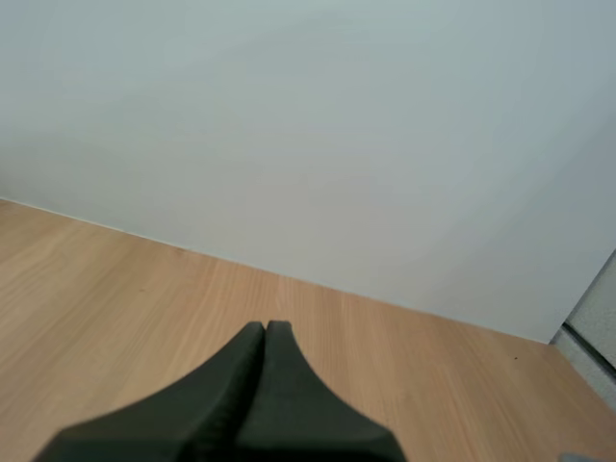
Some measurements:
* **nearest to cam (the surface at (360, 214)|the surface at (103, 320)):** The surface at (103, 320)
* **nearest pick (the surface at (443, 290), the surface at (57, 266)):** The surface at (57, 266)
* **the surface at (368, 158) depth estimate:** 16.8 inches
* **the surface at (265, 166) observed depth:** 17.0 inches
* **the surface at (443, 290)–the surface at (265, 166) distance:** 11.3 inches
* **line length the surface at (360, 214) to the surface at (103, 320):** 11.6 inches
* **distance camera to the surface at (23, 66):** 15.3 inches
* **3D dist the surface at (57, 266) to the surface at (23, 66):** 8.4 inches
